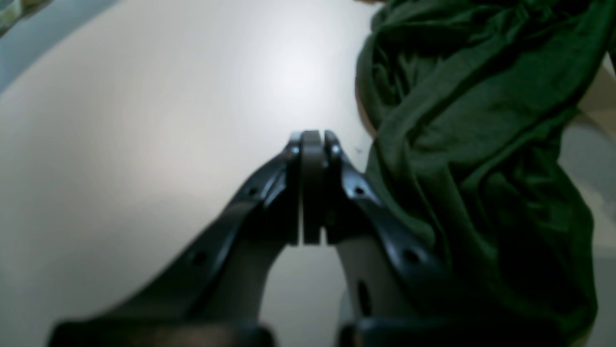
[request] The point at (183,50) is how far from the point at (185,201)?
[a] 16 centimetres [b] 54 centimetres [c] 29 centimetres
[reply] [a]
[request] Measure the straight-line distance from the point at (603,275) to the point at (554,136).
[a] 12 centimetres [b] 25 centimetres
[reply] [a]
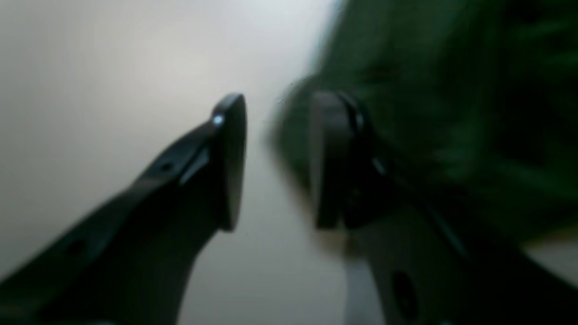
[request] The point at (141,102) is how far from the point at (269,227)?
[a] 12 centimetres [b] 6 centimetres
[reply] [a]
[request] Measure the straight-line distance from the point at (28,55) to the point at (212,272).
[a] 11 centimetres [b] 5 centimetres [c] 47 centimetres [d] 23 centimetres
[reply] [d]
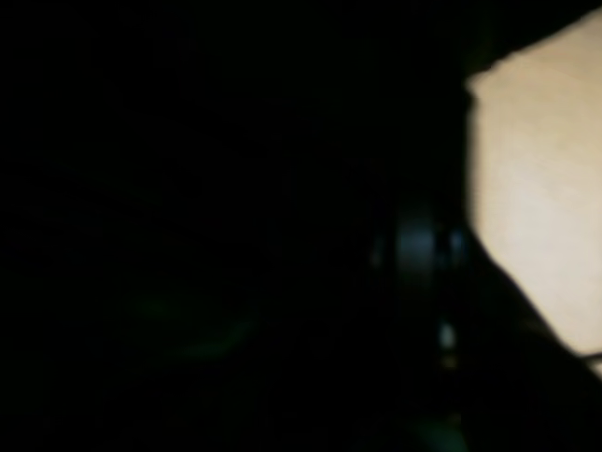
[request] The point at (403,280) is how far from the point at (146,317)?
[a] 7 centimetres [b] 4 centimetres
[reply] [a]
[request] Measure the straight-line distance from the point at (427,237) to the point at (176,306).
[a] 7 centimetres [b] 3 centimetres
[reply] [a]
